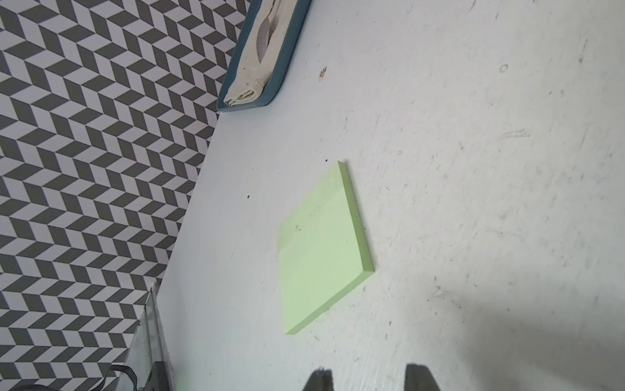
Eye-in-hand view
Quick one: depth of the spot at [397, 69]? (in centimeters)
around 17.6 centimeters
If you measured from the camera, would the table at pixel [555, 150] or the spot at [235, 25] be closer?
the table at pixel [555, 150]
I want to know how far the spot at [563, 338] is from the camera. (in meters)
around 0.085 meters
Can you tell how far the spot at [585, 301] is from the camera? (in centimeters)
around 8.3 centimeters
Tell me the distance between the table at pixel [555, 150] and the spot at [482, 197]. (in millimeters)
around 28 millimeters
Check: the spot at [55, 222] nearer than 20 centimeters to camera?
no
